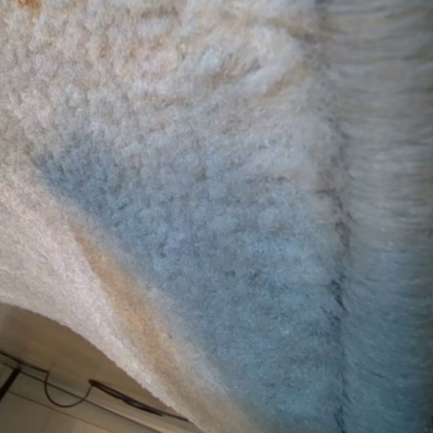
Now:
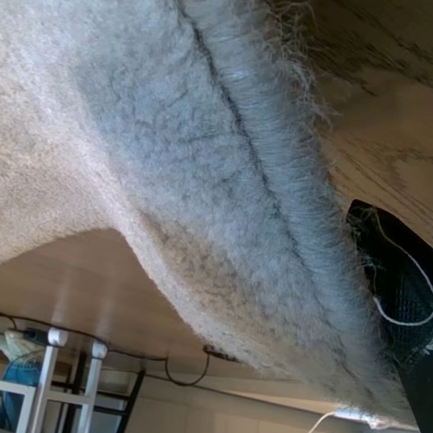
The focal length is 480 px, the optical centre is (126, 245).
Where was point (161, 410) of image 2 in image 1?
[26, 408]
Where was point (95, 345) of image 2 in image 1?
out of view
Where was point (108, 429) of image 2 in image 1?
out of view
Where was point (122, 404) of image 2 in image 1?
out of view
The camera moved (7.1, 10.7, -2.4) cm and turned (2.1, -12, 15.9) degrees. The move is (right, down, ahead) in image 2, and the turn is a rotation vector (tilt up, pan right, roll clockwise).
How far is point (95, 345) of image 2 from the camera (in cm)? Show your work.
Match in image 1: out of view, so can't triangulate
Depth ≈ 137.2 cm
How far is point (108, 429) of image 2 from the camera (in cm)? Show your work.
Match in image 1: out of view, so can't triangulate
Depth ≈ 211.6 cm
